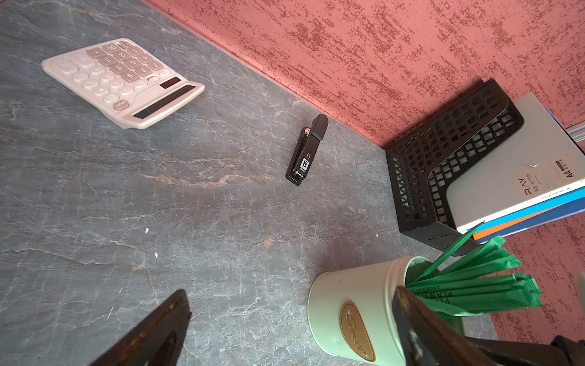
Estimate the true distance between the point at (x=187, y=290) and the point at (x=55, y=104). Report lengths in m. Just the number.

0.255

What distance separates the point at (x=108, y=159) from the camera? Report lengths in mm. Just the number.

246

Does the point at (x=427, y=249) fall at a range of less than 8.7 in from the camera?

No.

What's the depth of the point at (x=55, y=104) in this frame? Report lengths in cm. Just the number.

24.0

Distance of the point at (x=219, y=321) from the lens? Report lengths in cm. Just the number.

24.1

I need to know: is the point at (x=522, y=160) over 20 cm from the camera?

Yes.

